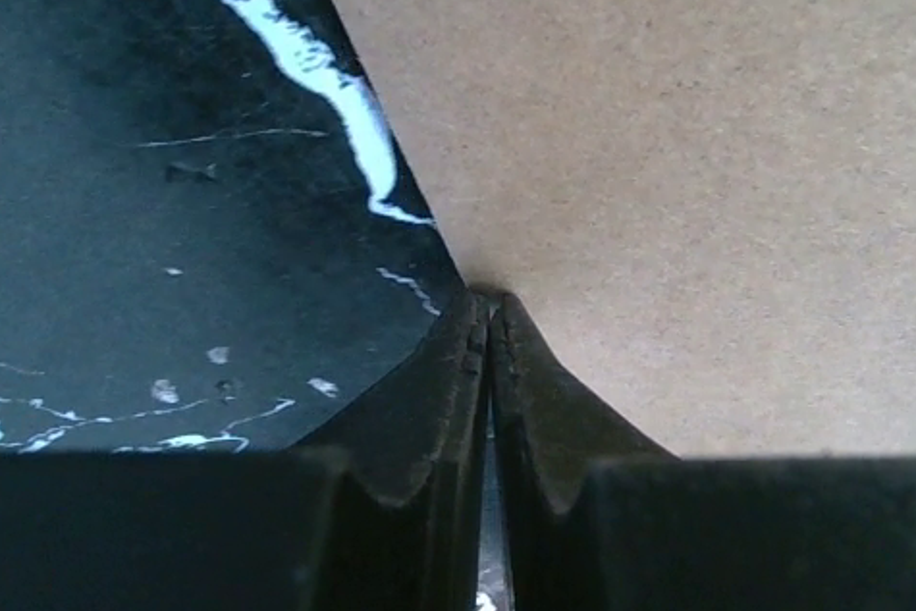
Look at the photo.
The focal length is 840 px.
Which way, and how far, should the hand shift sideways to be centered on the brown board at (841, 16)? 0.046 meters to the right
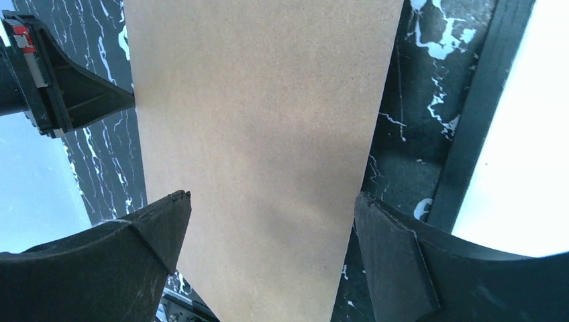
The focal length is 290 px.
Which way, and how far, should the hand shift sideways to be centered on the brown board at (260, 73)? 0.011 meters to the left
